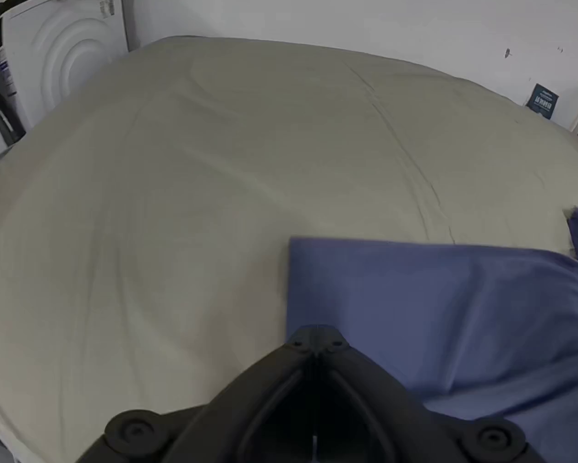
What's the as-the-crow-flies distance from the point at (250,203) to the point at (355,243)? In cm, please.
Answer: 11.7 centimetres.
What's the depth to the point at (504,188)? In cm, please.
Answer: 31.9 centimetres.
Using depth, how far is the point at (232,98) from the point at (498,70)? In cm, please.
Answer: 108.1 centimetres.
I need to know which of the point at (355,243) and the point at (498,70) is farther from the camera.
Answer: The point at (498,70).
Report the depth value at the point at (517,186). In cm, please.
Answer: 32.8 centimetres.
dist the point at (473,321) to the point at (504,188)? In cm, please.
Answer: 26.6 centimetres.
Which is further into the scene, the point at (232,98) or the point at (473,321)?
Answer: The point at (232,98).
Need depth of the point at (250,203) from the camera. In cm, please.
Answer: 27.6 centimetres.
